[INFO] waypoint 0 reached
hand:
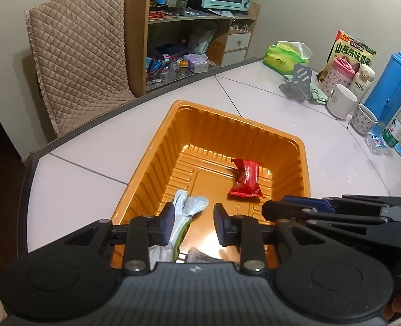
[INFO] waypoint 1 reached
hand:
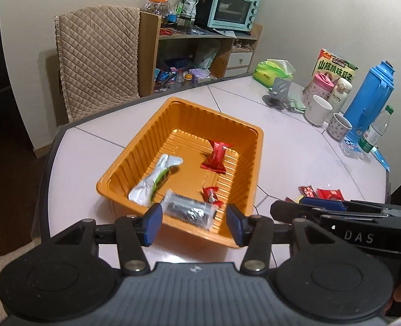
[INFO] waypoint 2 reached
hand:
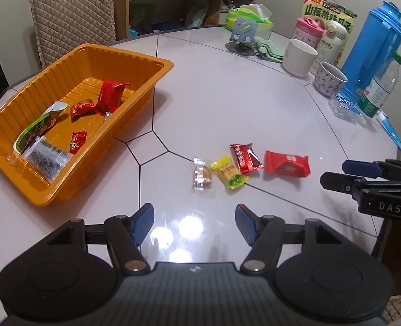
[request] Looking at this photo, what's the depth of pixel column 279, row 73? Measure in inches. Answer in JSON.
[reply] {"answer_in": 18.4}
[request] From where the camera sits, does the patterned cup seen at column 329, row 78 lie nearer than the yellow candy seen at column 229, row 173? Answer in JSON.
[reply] {"answer": false}
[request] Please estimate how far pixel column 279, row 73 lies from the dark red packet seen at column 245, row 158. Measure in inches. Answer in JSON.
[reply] {"answer_in": 13.1}
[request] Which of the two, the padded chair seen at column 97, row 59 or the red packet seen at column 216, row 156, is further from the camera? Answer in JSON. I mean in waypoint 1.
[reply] {"answer": "padded chair"}
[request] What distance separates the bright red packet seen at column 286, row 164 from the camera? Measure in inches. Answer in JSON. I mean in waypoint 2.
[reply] {"answer_in": 10.3}
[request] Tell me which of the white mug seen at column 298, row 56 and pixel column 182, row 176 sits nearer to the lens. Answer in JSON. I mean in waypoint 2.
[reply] {"answer": "pixel column 182, row 176"}
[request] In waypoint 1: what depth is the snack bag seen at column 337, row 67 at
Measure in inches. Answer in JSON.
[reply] {"answer_in": 25.6}
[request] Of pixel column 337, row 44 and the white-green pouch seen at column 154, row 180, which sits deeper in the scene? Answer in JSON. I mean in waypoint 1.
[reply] {"answer": "pixel column 337, row 44"}
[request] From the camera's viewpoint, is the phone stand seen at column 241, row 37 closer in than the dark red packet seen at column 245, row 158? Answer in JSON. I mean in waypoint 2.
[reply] {"answer": false}
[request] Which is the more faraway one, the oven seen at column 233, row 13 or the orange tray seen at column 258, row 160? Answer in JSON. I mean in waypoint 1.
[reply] {"answer": "oven"}
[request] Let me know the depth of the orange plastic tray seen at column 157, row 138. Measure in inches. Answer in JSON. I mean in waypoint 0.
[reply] {"answer_in": 9.8}
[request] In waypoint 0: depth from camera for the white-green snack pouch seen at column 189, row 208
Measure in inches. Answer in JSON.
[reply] {"answer_in": 9.5}
